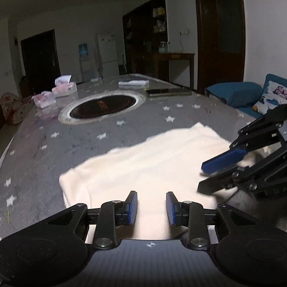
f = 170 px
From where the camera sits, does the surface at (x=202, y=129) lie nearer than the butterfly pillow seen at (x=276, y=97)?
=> Yes
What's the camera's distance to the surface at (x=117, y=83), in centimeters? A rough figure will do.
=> It's about 87 cm away.
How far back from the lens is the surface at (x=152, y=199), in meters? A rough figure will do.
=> Depth: 0.17 m.
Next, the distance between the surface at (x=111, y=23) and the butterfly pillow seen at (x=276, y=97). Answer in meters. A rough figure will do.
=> About 4.75 m.
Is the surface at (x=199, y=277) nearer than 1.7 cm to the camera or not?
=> No
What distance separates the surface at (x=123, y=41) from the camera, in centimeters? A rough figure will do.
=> 428 cm.
